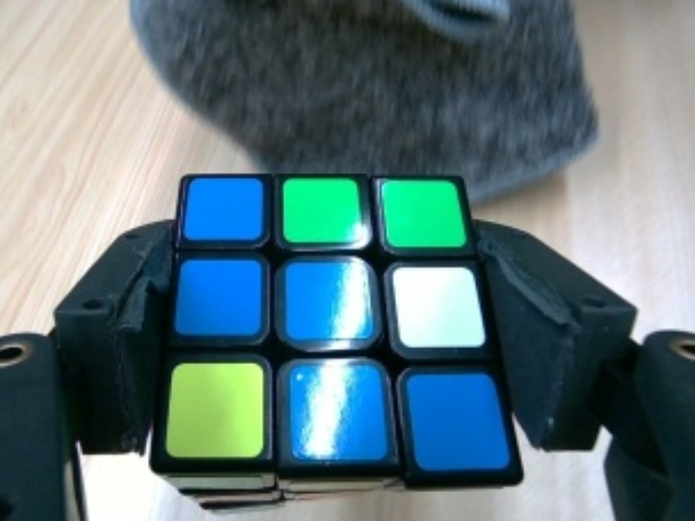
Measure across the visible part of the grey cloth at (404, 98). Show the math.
Real span ≈ 18.0 cm
Edges: (181, 98), (588, 98)
Span in the image = 588 - 181 = 407 px
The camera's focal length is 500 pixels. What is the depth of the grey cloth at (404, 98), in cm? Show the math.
Depth = focal length × real span / span in the image = 500 × 18.0 / 407 = 22.1 cm
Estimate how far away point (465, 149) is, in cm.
21.6
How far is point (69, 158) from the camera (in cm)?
30.2
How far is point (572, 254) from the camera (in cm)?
19.5
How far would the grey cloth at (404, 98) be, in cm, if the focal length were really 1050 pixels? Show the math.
Depth = focal length × real span / span in the image = 1050 × 18.0 / 407 = 46.4 cm
